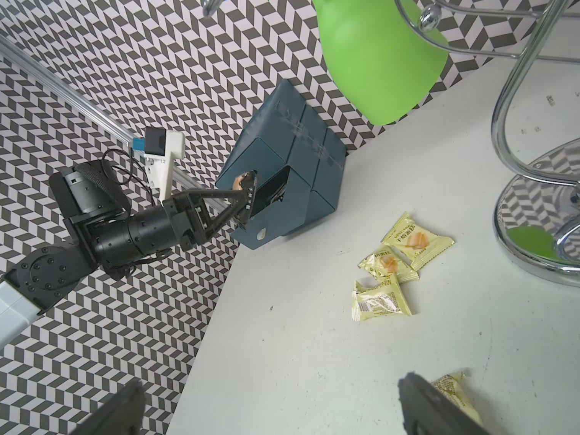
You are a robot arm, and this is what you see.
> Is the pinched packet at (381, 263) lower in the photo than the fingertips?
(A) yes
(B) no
B
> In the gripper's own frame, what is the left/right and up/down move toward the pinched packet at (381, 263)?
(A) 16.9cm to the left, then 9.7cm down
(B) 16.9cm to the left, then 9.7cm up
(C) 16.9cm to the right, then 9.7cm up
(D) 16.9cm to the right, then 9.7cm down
D
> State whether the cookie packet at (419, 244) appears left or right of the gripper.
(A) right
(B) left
A
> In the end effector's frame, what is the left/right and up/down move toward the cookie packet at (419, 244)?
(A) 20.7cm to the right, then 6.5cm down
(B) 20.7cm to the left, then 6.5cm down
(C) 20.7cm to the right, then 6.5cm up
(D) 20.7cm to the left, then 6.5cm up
A
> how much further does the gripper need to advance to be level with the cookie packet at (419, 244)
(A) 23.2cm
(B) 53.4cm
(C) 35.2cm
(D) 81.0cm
A
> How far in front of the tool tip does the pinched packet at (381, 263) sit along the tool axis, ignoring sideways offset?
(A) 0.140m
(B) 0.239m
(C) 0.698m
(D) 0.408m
B
